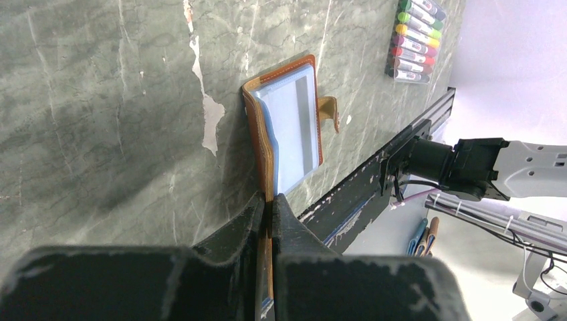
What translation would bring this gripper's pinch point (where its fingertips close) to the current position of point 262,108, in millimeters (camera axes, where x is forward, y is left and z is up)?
(37, 7, 52)

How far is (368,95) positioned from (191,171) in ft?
0.771

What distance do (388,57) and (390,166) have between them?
16.2 cm

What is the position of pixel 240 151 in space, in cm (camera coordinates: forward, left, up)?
(20.3, 3.0, 0.8)

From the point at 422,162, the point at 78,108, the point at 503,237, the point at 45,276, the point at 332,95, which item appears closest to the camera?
the point at 45,276

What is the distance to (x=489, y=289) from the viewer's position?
3.092ft

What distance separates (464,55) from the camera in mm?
618

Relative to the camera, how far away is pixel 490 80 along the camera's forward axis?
23.98 inches

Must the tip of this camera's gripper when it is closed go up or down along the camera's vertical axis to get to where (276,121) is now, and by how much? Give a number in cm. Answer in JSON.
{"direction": "up", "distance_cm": 4.7}

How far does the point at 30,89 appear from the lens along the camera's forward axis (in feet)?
0.360

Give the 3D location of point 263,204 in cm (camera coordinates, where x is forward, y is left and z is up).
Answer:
(12.4, 0.8, -1.8)

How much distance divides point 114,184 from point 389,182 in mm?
400

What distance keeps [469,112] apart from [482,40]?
15.5 centimetres

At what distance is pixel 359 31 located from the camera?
27.8 cm

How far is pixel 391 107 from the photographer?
15.60 inches

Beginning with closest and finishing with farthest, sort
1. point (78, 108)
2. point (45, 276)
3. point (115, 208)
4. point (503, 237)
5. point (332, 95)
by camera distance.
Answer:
point (45, 276), point (78, 108), point (115, 208), point (332, 95), point (503, 237)

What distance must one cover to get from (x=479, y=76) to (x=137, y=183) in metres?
0.714

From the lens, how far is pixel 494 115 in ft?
2.071

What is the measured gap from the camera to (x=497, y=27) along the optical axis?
0.563 meters

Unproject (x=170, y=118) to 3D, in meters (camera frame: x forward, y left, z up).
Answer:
(0.157, 0.061, 0.024)

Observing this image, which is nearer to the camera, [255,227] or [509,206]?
[255,227]

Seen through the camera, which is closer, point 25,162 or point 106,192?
point 25,162

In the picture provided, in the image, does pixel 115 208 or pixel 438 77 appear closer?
pixel 115 208

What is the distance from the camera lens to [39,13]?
10.6 cm

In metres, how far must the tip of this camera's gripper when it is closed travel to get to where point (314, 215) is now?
0.174

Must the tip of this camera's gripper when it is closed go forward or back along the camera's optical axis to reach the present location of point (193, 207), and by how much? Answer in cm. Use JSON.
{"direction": "forward", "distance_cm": 3.6}

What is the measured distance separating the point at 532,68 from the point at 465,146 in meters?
0.299
